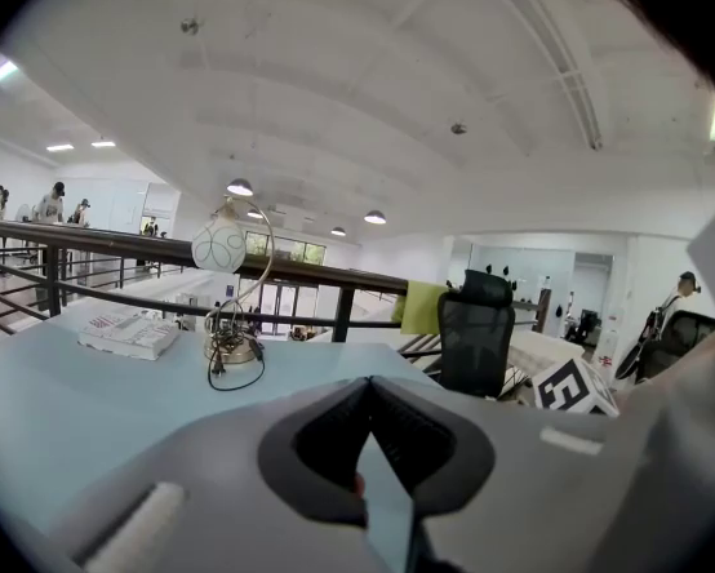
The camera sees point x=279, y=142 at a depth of 323.6 cm.
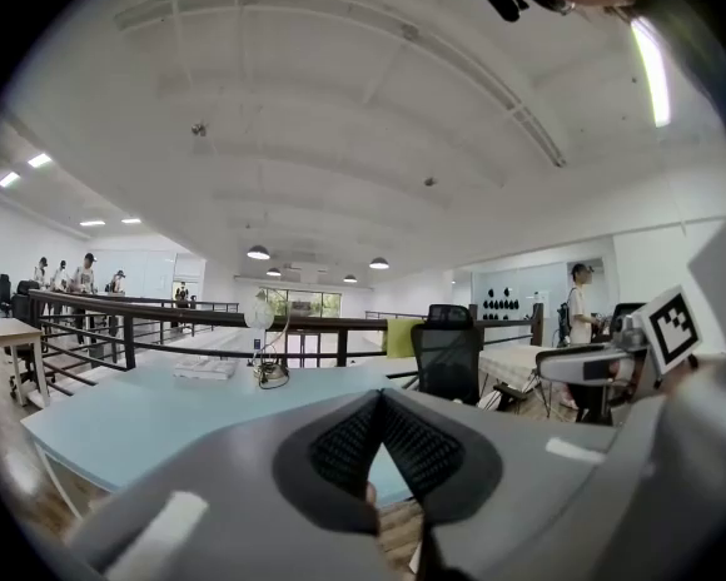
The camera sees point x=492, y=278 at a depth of 465.8 cm.
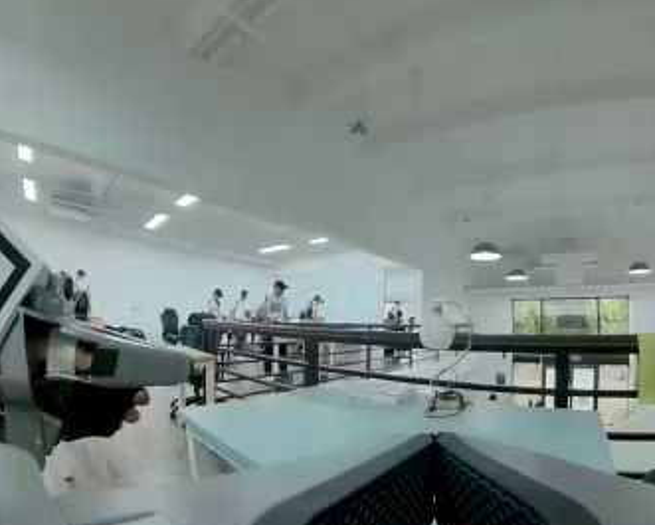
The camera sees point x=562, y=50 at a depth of 192.8 cm.
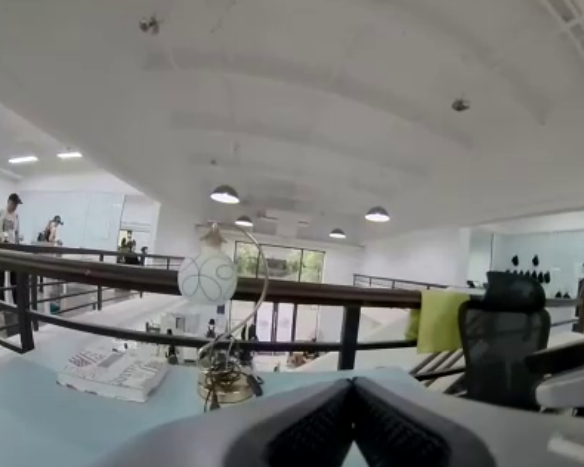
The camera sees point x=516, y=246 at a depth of 328.0 cm.
